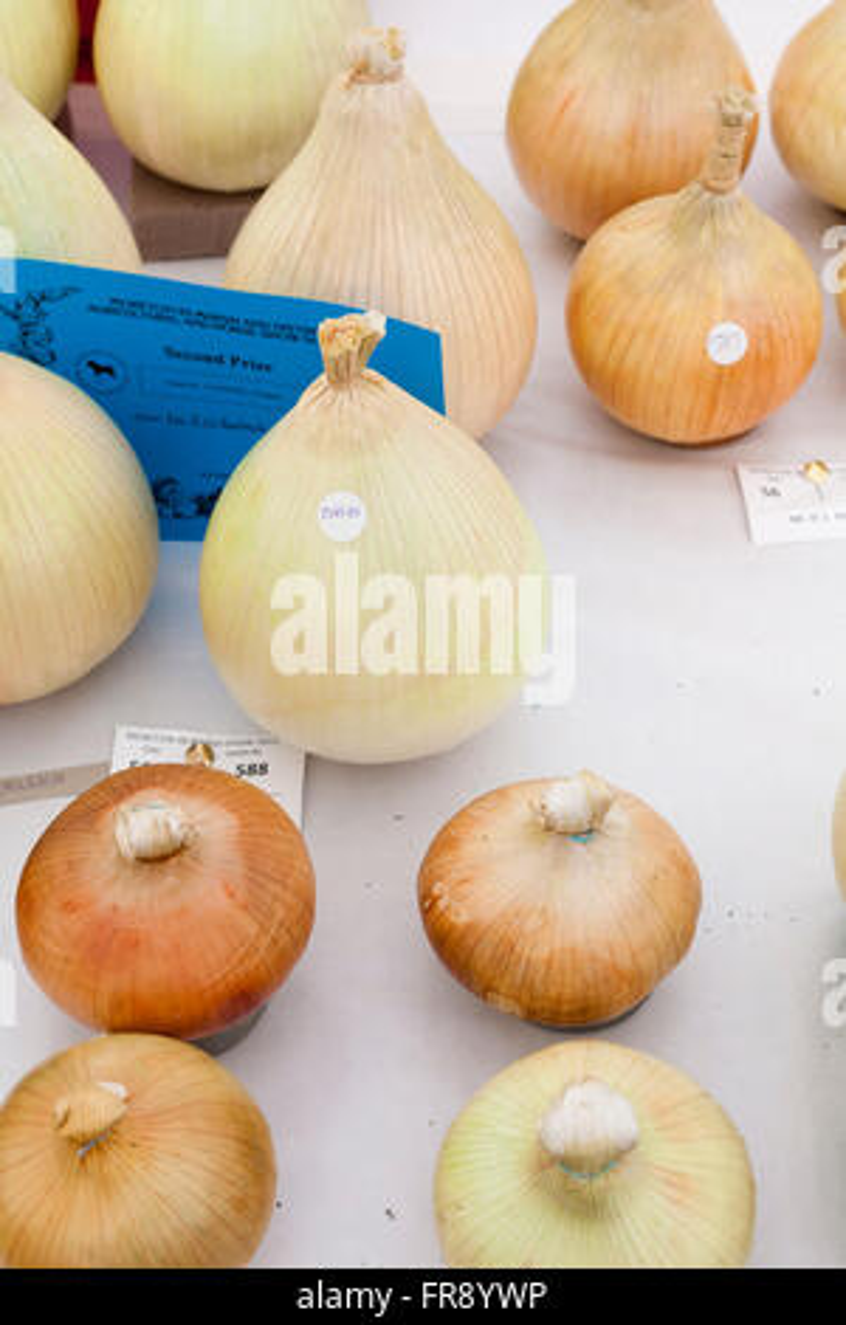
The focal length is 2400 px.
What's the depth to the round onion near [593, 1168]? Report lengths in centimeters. 86.0
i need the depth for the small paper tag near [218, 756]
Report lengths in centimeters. 112.5
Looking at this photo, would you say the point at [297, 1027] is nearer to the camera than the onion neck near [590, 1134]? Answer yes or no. No.
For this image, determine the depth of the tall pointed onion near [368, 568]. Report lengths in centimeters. 101.4
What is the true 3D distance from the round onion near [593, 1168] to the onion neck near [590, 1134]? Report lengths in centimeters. 1.6
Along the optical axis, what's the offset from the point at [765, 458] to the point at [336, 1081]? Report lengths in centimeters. -26.6
